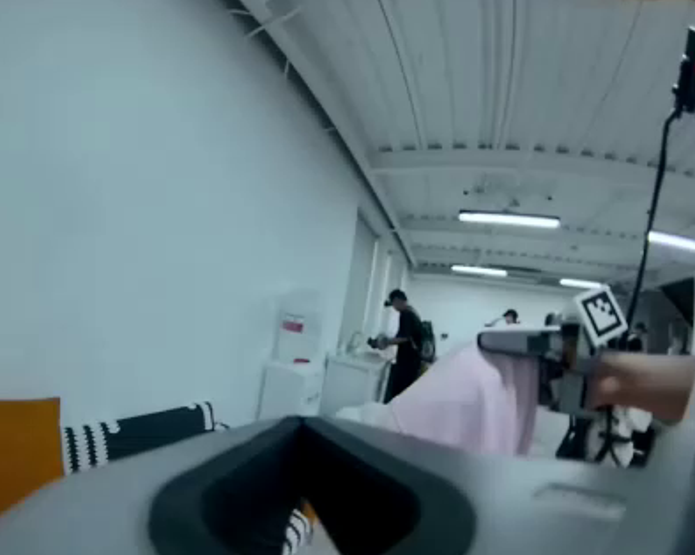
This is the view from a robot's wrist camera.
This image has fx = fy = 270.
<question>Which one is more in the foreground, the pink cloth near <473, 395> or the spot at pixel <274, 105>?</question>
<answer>the pink cloth near <473, 395></answer>
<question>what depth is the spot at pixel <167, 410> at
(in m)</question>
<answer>0.91 meters</answer>
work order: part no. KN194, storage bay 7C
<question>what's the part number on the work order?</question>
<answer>the part number is KN194.</answer>
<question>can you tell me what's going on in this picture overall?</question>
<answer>it's a wide, tilted view of a bright room with white walls and a white beamed ceiling with strip lights. a few people are in the background, including one in dark clothes and a cap standing by a white counter. closer up there's some fabric and a handheld device with a square black and white marker on it.</answer>
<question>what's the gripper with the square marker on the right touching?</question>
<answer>a piece of pale pink fabric</answer>
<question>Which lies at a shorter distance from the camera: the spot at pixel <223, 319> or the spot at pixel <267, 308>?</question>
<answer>the spot at pixel <223, 319></answer>
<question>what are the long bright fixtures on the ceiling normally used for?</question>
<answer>lighting up the room</answer>
